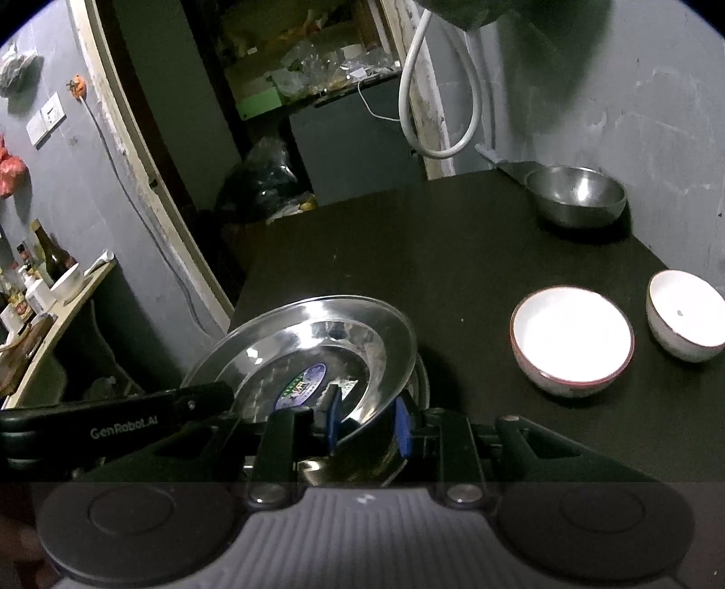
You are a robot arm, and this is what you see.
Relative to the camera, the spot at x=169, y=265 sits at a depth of 85 centimetres.
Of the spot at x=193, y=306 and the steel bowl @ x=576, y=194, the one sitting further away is the spot at x=193, y=306.
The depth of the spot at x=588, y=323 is 20 centimetres.
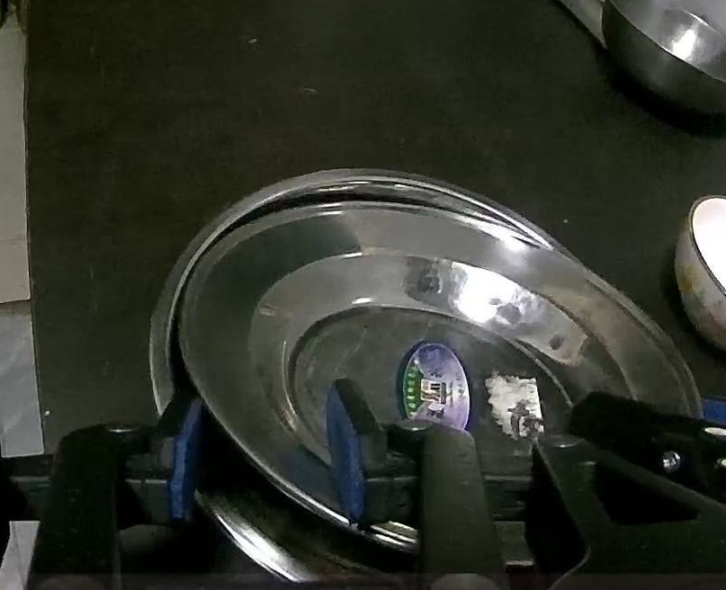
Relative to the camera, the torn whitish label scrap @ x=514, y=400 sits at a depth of 21 centimetres.
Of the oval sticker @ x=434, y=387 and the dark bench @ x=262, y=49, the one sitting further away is the dark bench.
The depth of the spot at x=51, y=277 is 22 centimetres.
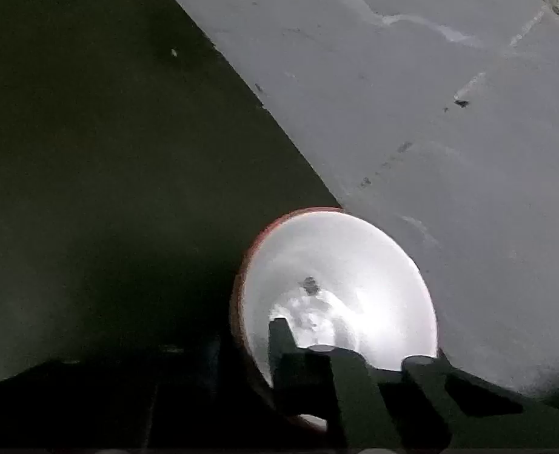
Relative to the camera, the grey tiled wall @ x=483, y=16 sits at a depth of 14 centimetres.
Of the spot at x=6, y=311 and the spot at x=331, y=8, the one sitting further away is the spot at x=331, y=8.
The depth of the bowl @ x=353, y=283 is 18 centimetres.
